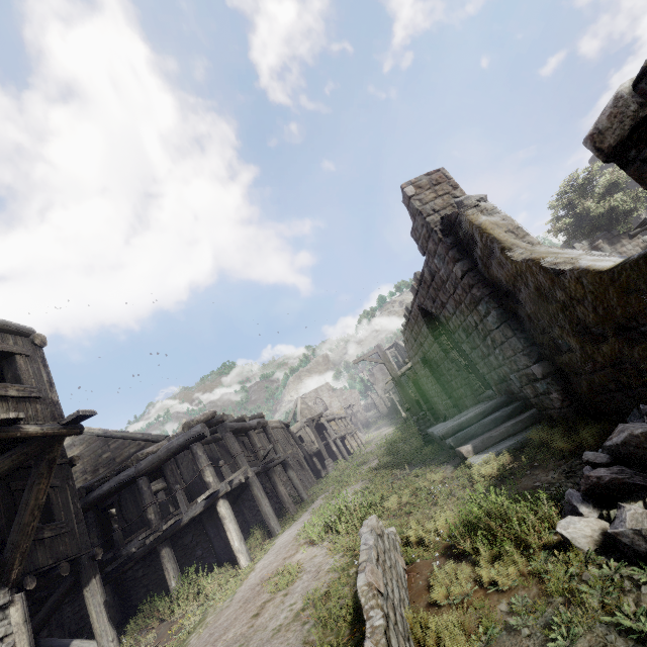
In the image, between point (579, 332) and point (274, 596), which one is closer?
point (579, 332)

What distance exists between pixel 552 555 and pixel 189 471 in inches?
530

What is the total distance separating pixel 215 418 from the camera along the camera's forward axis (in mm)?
14344

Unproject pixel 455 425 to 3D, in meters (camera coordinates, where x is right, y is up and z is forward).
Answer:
(3.96, -3.05, 9.70)

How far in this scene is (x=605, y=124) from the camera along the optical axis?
334 cm

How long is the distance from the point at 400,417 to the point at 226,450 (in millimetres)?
47249

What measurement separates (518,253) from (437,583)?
19.2ft

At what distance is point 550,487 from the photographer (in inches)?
202

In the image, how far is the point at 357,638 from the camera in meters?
3.98

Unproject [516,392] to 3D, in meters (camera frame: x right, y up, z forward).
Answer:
(5.48, -1.97, 9.21)

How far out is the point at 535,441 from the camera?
6.90m

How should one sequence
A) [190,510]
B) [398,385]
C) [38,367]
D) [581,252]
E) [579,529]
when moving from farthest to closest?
[398,385] → [190,510] → [38,367] → [581,252] → [579,529]

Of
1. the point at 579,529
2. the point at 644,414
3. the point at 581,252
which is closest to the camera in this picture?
the point at 579,529

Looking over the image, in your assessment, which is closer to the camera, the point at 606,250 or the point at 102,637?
the point at 102,637

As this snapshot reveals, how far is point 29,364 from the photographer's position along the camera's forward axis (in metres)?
8.19

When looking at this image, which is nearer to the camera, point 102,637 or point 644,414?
point 644,414

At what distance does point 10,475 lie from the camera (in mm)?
8398

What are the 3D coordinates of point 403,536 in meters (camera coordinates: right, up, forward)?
(1.44, -3.82, 5.81)

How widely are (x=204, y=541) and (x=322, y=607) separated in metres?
10.1

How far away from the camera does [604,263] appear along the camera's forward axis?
16.0ft

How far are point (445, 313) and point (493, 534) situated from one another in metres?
7.68

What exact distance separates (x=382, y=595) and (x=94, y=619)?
33.2 ft

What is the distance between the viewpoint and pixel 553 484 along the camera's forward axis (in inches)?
203
